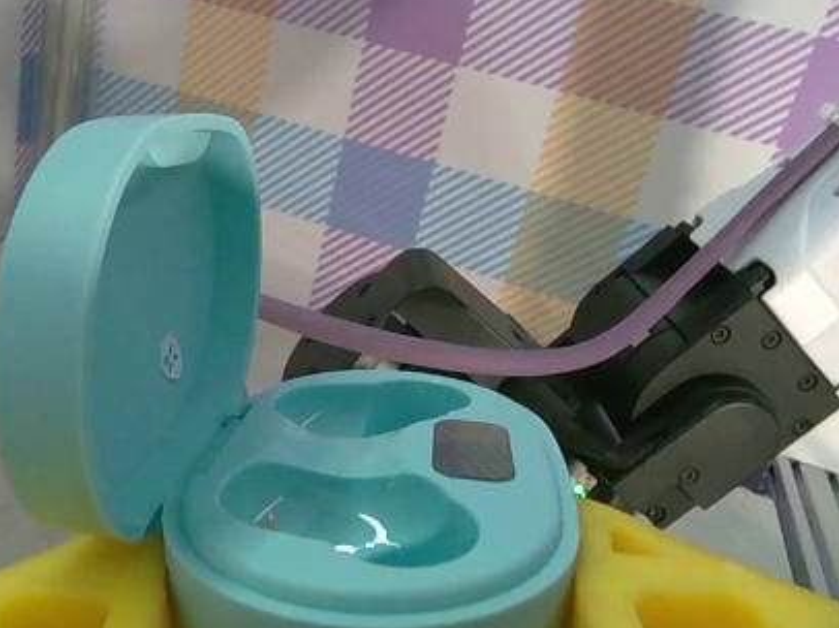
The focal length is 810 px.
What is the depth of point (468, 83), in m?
0.703
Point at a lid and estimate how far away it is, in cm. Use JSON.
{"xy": [127, 279], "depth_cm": 7.8}
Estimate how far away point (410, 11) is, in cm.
70.1
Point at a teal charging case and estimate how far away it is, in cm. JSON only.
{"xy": [366, 527], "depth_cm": 7.4}
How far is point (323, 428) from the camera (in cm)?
9.7
